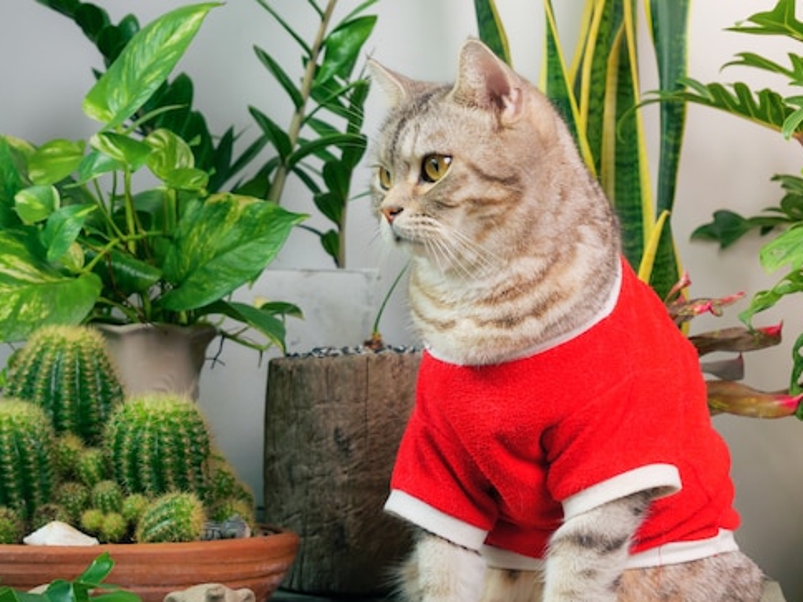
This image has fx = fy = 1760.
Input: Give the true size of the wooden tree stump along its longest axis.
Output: 19.1 cm
